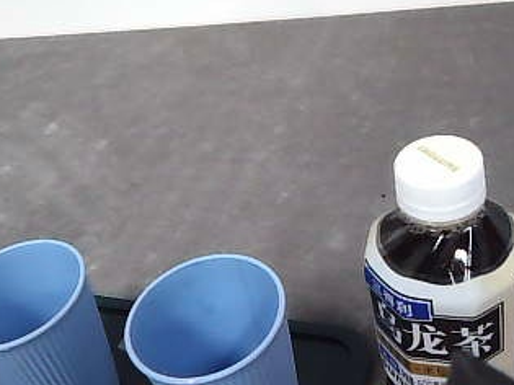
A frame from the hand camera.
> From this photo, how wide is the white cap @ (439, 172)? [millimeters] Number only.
29
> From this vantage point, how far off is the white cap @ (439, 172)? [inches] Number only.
10.0
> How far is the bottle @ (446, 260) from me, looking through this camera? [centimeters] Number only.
26.0
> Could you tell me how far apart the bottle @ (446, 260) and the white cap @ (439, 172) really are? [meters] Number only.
0.032
